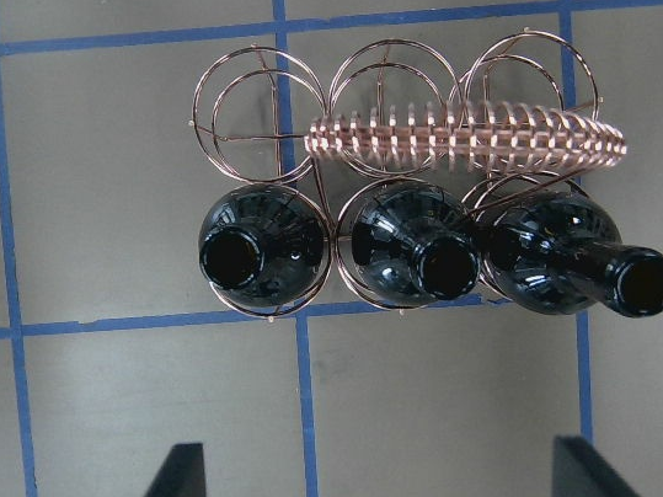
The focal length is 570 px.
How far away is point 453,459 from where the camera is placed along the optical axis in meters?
0.491

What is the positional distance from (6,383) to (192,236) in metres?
0.206

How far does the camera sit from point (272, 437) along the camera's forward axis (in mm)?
492

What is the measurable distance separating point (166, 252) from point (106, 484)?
20.9 centimetres

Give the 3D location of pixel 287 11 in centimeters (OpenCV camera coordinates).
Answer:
(-3.7, -19.6, 46.8)

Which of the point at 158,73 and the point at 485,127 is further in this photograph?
the point at 158,73

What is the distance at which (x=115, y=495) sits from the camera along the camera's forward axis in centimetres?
49.9

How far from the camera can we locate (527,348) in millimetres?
483

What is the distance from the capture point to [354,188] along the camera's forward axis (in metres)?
0.477

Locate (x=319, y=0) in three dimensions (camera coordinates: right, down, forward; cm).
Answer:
(-1.0, -20.5, 46.7)

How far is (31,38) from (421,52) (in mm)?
326

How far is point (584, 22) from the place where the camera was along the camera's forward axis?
0.465m

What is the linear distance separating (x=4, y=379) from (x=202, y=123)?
27.9cm

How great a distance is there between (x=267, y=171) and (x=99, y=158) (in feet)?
0.468

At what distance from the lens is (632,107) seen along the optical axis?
1.536 ft

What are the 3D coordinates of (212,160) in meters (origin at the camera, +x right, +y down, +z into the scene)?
(-0.098, -0.073, 0.468)

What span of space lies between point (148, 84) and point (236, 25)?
89 mm

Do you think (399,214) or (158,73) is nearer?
(399,214)

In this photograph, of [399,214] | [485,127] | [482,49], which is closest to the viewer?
[485,127]

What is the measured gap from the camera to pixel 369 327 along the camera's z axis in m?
0.484

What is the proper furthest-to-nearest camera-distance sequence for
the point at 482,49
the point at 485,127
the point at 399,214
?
the point at 482,49
the point at 399,214
the point at 485,127

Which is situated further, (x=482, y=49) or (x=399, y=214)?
(x=482, y=49)

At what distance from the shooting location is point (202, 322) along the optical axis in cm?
48.7
